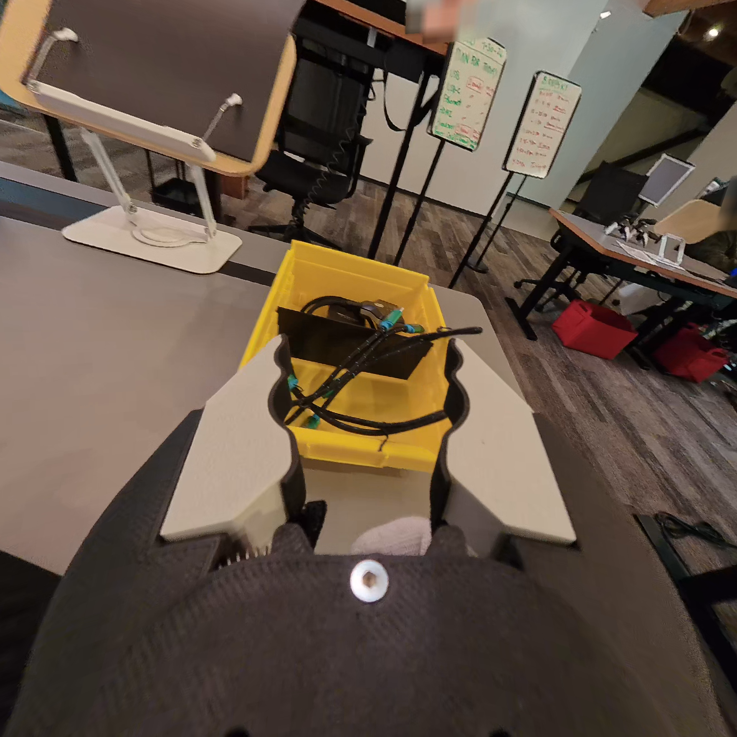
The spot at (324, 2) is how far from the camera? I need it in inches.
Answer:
approximately 44.2in
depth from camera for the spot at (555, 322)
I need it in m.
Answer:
approximately 2.486m
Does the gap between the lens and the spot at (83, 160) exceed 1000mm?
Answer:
yes
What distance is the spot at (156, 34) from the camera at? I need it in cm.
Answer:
approximately 41.3cm
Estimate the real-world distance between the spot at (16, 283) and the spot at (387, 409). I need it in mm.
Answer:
approximately 487mm
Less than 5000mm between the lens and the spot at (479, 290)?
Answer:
yes
